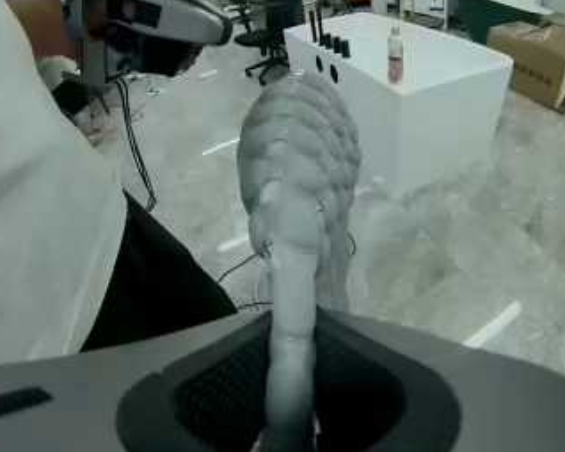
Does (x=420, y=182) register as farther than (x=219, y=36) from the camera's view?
Yes

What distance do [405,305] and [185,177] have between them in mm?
1490

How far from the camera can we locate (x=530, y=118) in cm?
137.2

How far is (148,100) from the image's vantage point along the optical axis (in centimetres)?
288.4

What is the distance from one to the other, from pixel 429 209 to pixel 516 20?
262.3cm

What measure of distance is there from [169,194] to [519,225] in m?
1.933

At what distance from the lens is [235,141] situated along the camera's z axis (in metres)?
1.868

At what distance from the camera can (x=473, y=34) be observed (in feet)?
7.399

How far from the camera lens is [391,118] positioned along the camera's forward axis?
0.956m

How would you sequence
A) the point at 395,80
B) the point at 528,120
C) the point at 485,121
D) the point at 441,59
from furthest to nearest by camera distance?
1. the point at 528,120
2. the point at 485,121
3. the point at 441,59
4. the point at 395,80

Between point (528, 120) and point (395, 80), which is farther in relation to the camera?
point (528, 120)

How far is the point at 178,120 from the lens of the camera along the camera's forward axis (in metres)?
2.316

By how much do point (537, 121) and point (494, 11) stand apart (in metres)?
1.700

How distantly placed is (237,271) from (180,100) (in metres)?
2.305

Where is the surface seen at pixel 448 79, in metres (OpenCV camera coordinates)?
(0.642, -0.543, 0.825)

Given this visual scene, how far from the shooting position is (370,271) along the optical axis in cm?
107.2

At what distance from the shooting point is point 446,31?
2.615m

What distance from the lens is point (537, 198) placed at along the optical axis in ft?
3.408

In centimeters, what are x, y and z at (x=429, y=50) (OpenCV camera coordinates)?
(72.1, -83.3, 102.9)

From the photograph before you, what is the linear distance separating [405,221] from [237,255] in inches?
31.31

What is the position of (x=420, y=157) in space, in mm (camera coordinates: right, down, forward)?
(619, -293, 1091)

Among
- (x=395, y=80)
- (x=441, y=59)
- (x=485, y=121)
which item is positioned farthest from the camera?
(x=485, y=121)
